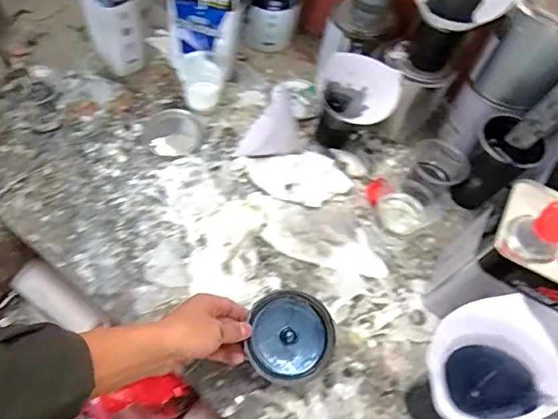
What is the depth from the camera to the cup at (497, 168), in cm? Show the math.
Edge pixels: (519, 120), (453, 200)
Real span across the line of sight ≈ 14.8 cm
Apparent span = √((519 − 453)² + (200 − 120)²) = 104 px
Focal length ≈ 490 px
Distance from the camera = focal length × real span / apparent span = 490 × 14.8 / 104 = 69.7 cm
